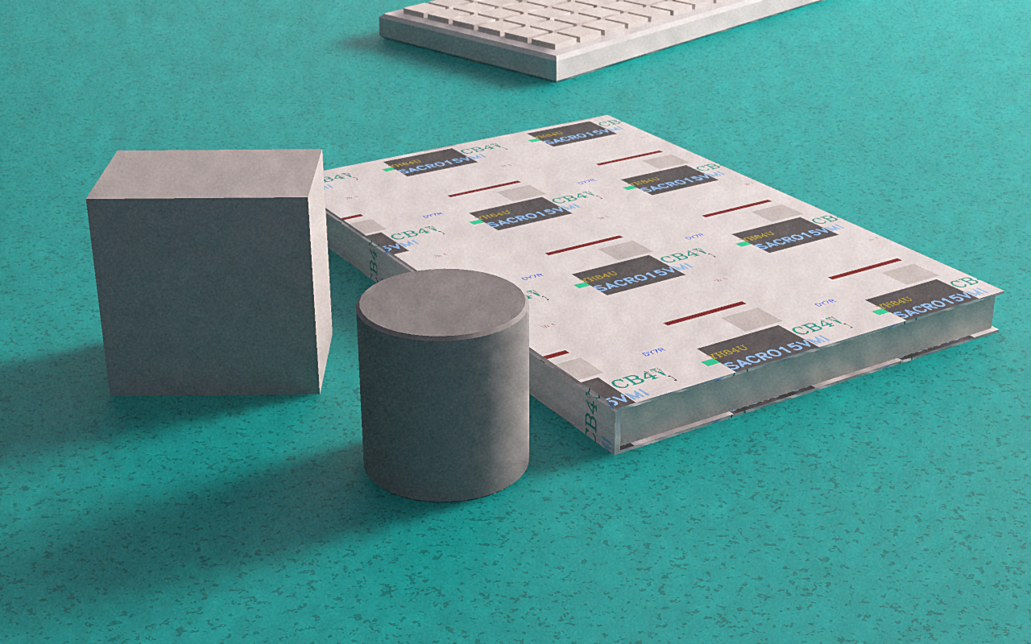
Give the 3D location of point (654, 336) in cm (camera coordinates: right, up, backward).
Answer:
(4.3, -0.4, -49.4)

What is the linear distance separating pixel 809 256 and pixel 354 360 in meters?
0.161

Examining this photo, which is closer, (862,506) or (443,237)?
(862,506)

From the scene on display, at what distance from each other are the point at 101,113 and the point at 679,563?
0.450 meters

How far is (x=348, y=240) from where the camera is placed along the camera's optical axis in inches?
22.94

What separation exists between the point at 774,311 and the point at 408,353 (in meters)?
0.146

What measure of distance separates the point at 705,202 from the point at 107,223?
0.232m

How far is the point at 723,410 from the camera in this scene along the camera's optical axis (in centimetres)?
47.7

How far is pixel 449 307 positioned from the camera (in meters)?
0.428

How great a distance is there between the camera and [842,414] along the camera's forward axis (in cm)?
47.9

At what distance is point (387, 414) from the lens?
1.399 feet

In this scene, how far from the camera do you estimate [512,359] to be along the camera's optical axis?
1.394ft

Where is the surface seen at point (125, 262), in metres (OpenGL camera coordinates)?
(-0.115, 0.017, -0.472)

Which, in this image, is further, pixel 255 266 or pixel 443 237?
pixel 443 237

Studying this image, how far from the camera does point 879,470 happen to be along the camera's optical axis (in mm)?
448

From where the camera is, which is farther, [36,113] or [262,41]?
[262,41]

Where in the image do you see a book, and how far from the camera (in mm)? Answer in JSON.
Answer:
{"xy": [654, 274], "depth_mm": 538}

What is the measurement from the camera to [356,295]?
56.0cm
